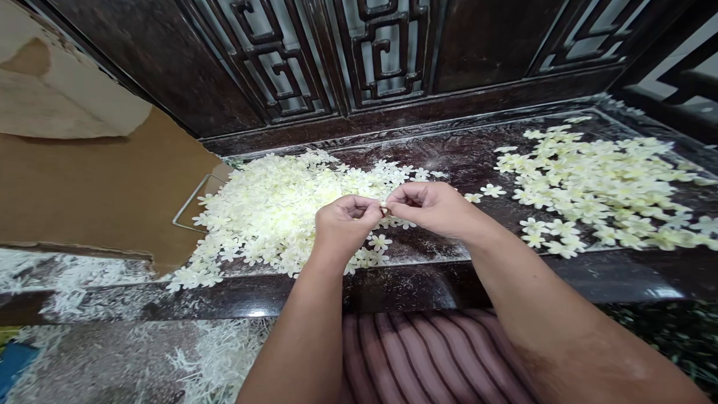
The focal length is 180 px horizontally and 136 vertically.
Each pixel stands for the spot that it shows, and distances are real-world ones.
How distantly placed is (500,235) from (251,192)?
0.38 m

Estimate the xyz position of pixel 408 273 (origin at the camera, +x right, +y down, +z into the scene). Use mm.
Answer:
(70, 135, 257)

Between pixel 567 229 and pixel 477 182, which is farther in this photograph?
pixel 477 182

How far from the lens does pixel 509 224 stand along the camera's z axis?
11.04 inches

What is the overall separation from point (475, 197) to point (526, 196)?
0.240 ft

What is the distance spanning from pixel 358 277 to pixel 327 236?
13.1cm

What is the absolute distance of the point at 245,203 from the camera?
34.3cm

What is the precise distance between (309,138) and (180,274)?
0.46 m

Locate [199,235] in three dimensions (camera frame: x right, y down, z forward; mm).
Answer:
(-309, 87, 349)

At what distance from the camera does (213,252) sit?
0.33m

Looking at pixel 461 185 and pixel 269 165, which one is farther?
pixel 269 165

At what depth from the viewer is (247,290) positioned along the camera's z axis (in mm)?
282

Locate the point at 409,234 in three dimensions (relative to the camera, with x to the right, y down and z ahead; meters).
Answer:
(0.082, 0.070, 0.297)

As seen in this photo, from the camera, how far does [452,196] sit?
0.18m

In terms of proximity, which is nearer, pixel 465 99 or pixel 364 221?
pixel 364 221

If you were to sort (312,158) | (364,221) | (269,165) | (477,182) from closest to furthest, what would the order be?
(364,221), (477,182), (269,165), (312,158)

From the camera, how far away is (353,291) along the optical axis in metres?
0.26

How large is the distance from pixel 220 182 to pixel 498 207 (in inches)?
21.07

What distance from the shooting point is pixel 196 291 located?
0.969 ft

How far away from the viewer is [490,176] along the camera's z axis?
34.1cm

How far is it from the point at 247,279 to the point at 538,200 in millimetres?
489

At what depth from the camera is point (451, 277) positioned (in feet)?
0.81

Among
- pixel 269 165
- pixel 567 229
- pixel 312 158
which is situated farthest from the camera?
pixel 312 158
